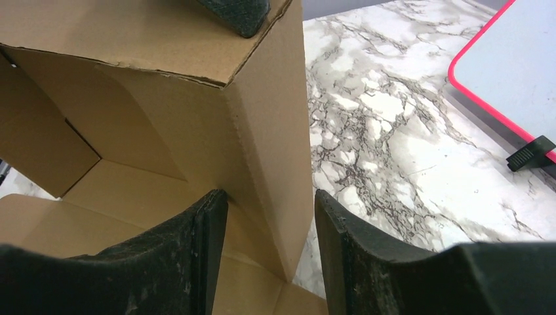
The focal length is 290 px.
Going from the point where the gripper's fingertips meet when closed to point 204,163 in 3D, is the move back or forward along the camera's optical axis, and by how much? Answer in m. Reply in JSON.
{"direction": "back", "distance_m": 0.020}

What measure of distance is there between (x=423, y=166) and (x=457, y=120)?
0.080 m

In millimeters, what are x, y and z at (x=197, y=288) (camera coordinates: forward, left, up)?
(95, 27, -43)

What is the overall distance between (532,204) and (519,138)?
0.078 meters

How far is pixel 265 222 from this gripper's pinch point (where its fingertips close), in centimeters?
1.4

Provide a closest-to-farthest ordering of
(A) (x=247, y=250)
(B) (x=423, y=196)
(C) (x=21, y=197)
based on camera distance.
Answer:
1. (A) (x=247, y=250)
2. (B) (x=423, y=196)
3. (C) (x=21, y=197)

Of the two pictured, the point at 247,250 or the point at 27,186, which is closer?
the point at 247,250

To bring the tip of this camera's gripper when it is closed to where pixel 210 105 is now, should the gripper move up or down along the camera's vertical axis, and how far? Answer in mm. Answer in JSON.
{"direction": "up", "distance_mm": 36}

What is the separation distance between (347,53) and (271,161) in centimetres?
34.5

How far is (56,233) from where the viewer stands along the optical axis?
260mm

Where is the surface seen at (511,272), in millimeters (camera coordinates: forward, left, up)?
(31, -25, -12)

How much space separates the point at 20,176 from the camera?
330 millimetres

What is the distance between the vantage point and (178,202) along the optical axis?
0.262m

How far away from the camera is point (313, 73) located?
394mm

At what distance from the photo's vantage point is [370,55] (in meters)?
0.407

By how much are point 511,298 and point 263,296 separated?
0.651ft

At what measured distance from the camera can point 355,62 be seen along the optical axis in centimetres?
39.8

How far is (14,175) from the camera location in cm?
33.2

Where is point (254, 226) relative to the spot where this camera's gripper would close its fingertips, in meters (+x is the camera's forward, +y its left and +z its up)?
(0.011, 0.009, -0.019)

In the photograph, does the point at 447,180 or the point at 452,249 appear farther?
the point at 447,180

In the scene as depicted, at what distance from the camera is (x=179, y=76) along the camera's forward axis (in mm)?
88

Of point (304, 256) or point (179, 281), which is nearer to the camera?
point (179, 281)

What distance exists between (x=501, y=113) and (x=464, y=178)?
74 mm

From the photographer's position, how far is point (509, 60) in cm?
26.8

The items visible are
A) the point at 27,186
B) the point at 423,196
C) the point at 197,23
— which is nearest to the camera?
the point at 197,23

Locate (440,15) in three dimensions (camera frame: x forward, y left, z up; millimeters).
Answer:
(460, -263, 235)

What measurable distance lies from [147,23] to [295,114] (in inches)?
2.88
